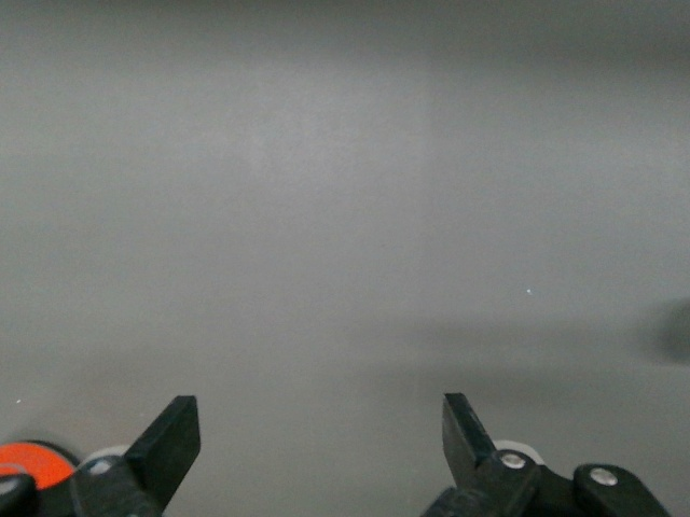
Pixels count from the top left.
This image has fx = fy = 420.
I need to know: is the spot at pixel (x=126, y=187) over 9 inches from the camera?
Yep.
I need to know: is the spot at pixel (x=208, y=26) over 9 inches from the camera?
Yep.
I need to know: is the spot at pixel (x=224, y=253) over 9 inches from the camera?
Yep.
I need to know: is the spot at pixel (x=585, y=339) over 10 inches from the camera?
Yep.
